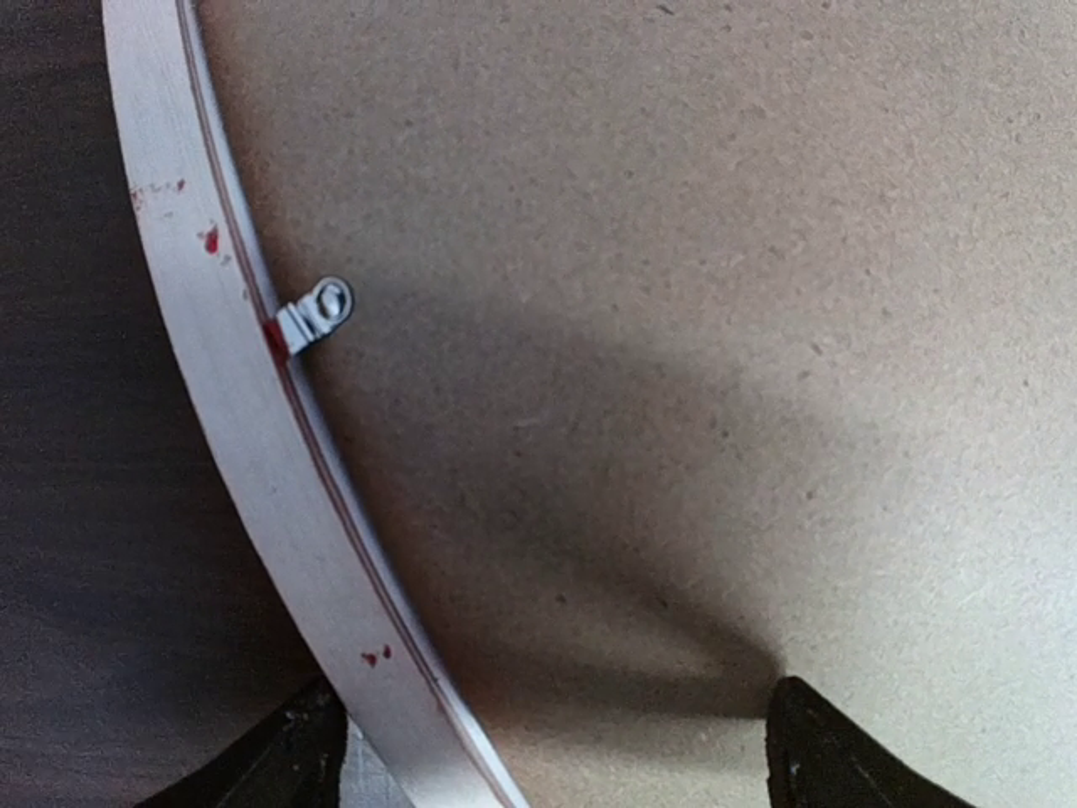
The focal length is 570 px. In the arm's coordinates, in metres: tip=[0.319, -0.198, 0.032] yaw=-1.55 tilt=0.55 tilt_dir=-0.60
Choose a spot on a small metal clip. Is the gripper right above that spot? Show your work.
Small metal clip: at (315, 315)
Spot straight below the gripper: (557, 713)
Error right in the picture: about -0.040 m
Error up in the picture: about 0.069 m
Picture right, in the arm's axes = (cos(yaw), sin(yaw)) = (cos(-1.55), sin(-1.55)) = (0.021, -1.000)
Picture up, in the arm's axes = (-sin(yaw), cos(yaw)) = (1.000, 0.021)
Move = error right * picture right + error up * picture up = -0.040 * (0.021, -1.000) + 0.069 * (1.000, 0.021) = (0.068, 0.041) m
Goal = tip + move = (0.319, -0.198) + (0.068, 0.041) = (0.387, -0.157) m
Distance to move = sqrt(0.068^2 + 0.041^2) = 0.079 m
Lined up (within 0.02 m)? 0.079 >= 0.02, so no
